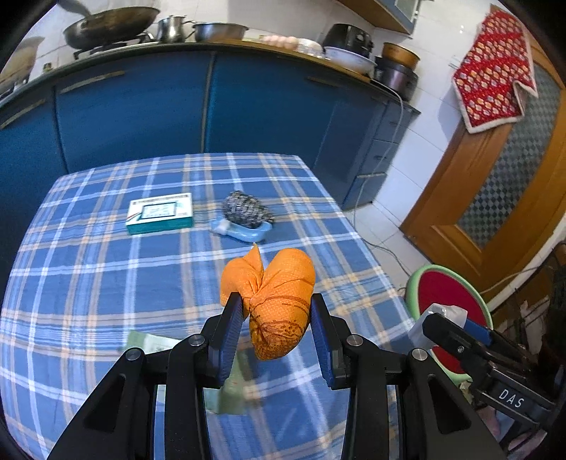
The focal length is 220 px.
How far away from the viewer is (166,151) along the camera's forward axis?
47.5 cm

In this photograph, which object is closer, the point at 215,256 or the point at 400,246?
the point at 215,256

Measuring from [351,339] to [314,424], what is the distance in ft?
0.44

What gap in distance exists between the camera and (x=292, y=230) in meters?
0.30

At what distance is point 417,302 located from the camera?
0.29 m

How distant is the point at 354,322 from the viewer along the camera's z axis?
0.715ft

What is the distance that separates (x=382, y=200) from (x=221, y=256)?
1493 millimetres

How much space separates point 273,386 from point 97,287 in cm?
21.2

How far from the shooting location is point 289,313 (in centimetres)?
10.2

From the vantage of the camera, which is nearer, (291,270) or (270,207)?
(291,270)

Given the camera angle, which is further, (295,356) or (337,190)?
(337,190)

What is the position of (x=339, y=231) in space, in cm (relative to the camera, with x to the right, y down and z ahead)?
(9.0, -1.4, 31.8)

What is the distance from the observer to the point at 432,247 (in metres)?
1.18

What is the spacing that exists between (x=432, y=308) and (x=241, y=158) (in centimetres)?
41.0

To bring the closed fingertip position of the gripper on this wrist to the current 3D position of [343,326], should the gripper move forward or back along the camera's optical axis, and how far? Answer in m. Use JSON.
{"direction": "back", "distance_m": 0.039}

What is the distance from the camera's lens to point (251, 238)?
26.1 centimetres

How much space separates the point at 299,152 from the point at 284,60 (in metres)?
0.36

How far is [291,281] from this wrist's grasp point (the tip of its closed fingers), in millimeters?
24

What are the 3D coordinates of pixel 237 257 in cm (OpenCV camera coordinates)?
(-4.7, 1.8, 25.2)

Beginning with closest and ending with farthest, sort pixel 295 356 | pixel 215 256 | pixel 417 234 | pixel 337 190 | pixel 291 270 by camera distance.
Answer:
pixel 291 270
pixel 295 356
pixel 215 256
pixel 337 190
pixel 417 234

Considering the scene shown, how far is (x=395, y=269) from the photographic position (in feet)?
3.64

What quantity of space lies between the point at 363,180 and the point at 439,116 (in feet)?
2.23

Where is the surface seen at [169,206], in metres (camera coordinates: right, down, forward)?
(-0.141, -0.045, 0.256)

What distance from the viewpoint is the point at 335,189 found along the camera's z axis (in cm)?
110.0

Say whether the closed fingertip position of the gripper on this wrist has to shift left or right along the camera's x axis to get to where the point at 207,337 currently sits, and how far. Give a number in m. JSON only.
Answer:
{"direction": "left", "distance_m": 0.029}

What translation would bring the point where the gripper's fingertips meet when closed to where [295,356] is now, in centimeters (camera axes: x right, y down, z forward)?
(1.6, 7.2, 5.3)

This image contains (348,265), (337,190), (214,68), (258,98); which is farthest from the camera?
(337,190)
